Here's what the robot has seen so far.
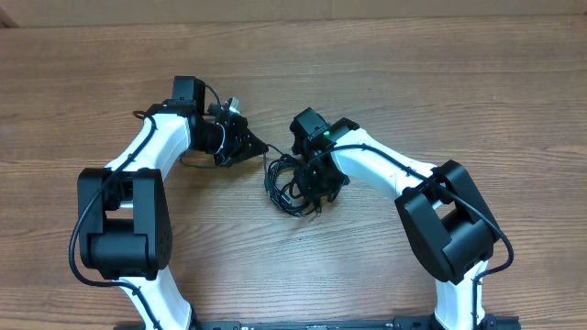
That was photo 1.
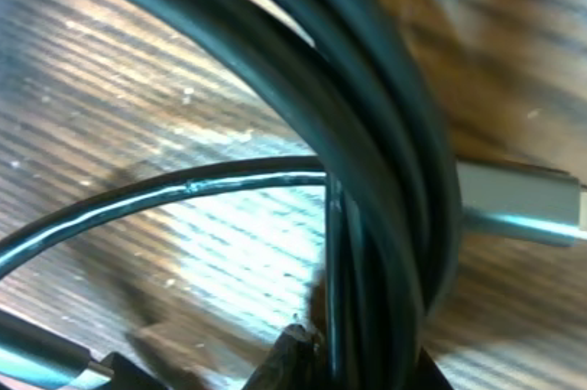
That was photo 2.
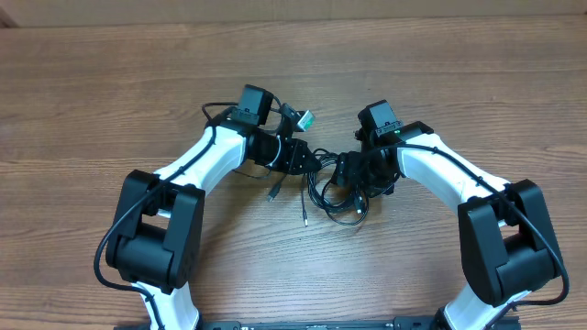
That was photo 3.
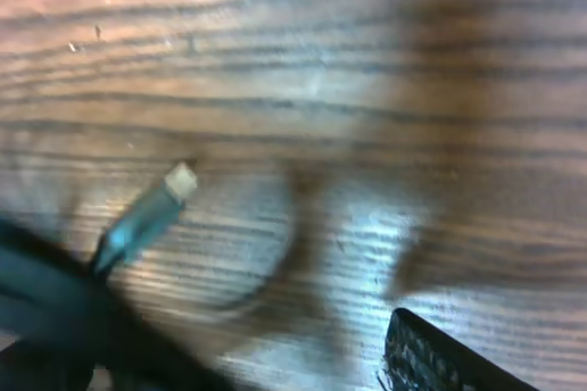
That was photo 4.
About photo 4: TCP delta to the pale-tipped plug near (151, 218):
left: 32 mm, up: 12 mm and forward: 36 mm
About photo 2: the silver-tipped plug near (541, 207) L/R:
right
